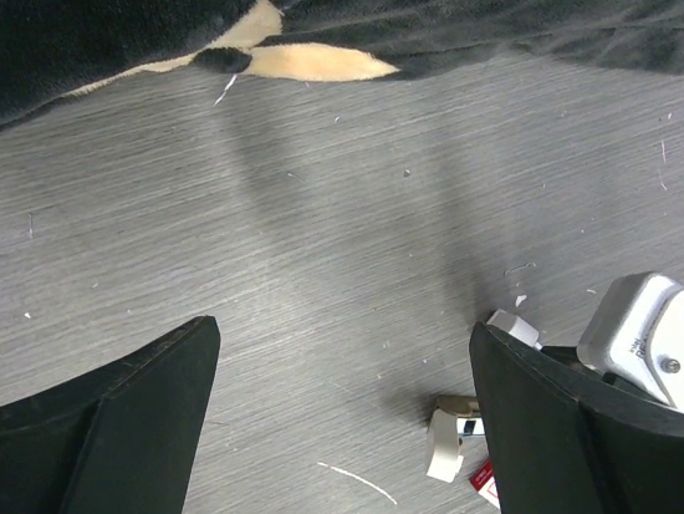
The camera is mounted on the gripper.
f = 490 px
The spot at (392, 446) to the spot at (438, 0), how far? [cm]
28.5 cm
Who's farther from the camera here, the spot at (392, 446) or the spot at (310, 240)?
The spot at (392, 446)
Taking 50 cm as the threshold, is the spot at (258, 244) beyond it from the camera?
No
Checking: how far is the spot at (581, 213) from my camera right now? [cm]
34.7 cm
